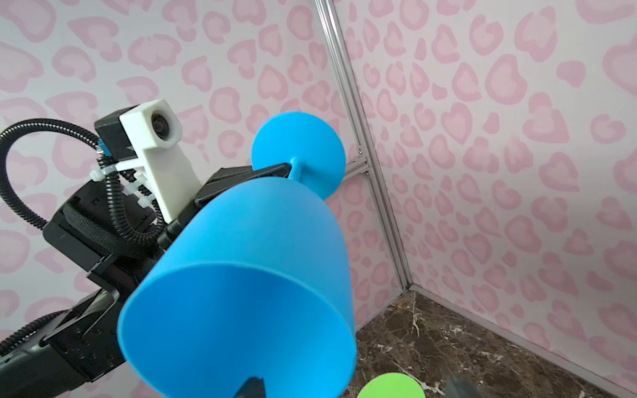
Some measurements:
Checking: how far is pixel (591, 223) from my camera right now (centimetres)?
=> Approx. 44.8 cm
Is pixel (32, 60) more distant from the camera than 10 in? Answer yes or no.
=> Yes
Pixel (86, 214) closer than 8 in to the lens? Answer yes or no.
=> No
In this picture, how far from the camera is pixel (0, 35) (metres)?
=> Approx. 0.586 m
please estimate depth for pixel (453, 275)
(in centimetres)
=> Approx. 78.9 cm
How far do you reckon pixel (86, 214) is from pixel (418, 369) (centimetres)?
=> Approx. 66.6 cm
